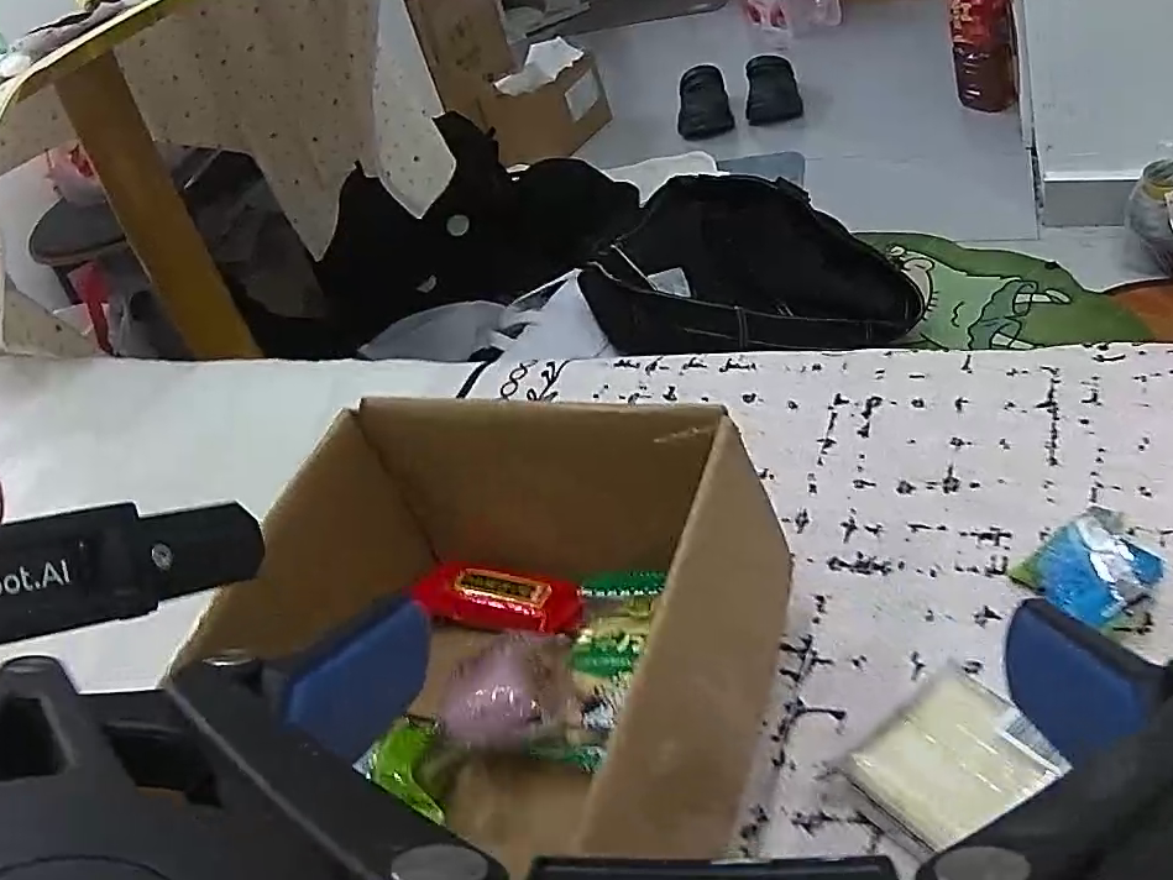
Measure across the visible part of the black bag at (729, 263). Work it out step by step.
True size ≈ 37.9 cm
Edge pixels: (586, 268), (888, 259)
Size in pixels = sqrt((888 - 586)^2 + (268 - 259)^2) = 302 px
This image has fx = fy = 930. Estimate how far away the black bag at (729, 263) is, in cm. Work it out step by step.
Depth = focal length * true size / size in pixels = 930 * 37.9 / 302 = 116.7 cm
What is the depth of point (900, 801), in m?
0.250
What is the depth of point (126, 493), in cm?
51.0
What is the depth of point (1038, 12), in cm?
120.3
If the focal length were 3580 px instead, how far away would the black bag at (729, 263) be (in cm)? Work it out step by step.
Depth = focal length * true size / size in pixels = 3580 * 37.9 / 302 = 449.3 cm
